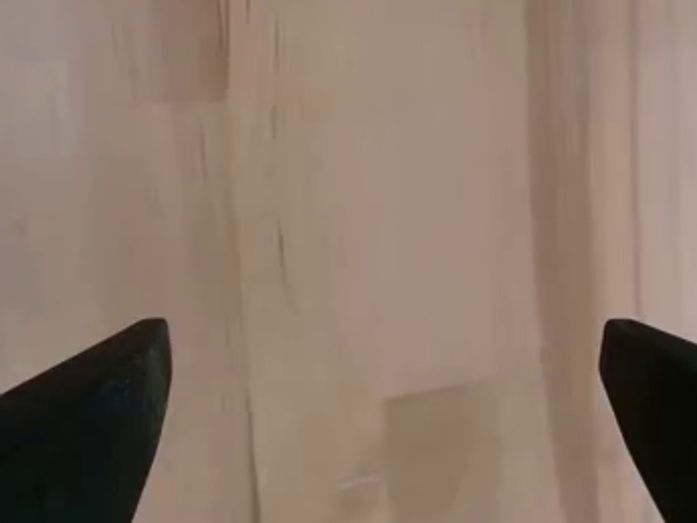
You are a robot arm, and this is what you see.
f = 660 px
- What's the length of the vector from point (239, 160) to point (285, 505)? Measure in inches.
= 4.6
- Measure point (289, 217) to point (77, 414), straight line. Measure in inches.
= 5.6
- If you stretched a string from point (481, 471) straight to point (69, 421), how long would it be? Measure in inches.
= 8.1
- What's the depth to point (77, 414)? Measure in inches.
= 2.9
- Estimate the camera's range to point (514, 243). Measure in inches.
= 9.6
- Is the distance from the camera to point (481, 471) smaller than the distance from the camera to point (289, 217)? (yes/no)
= no
